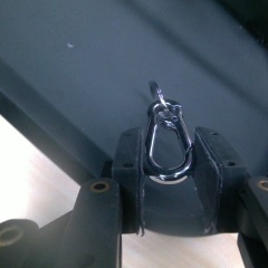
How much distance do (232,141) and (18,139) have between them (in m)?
0.151

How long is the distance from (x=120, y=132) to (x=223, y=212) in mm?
105

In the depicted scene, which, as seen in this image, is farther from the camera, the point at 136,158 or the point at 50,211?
the point at 50,211

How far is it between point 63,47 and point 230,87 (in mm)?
120

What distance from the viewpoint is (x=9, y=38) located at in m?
0.173

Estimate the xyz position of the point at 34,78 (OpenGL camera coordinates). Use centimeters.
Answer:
(-6.9, 3.9, -17.3)

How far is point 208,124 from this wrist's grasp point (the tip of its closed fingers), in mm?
69

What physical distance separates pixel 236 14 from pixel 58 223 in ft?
0.561

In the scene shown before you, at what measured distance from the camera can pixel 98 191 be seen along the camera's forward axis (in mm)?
70

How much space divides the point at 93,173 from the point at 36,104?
6.3 cm

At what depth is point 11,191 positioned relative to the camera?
0.176m

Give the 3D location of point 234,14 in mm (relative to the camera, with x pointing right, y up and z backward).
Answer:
(70, 83, -164)

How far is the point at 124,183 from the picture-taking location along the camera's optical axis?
0.247 feet

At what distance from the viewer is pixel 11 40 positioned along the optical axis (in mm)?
173

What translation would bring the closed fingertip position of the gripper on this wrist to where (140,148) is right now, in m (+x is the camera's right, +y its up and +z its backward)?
(-0.013, 0.001, 0.025)

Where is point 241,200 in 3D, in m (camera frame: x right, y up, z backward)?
(0.033, -0.020, -0.071)

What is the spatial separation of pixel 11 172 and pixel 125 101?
9.5 cm

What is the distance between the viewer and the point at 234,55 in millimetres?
165

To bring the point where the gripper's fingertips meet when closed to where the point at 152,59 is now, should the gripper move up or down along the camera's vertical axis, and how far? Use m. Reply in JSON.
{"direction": "up", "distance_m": 0.058}

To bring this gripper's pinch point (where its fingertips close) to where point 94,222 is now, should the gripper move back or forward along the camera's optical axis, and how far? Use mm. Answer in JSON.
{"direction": "back", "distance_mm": 54}

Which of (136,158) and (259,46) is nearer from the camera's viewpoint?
(136,158)

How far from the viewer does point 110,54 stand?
0.170 meters

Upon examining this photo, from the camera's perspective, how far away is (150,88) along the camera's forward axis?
169 millimetres

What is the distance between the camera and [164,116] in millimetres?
123

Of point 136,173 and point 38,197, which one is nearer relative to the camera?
point 136,173
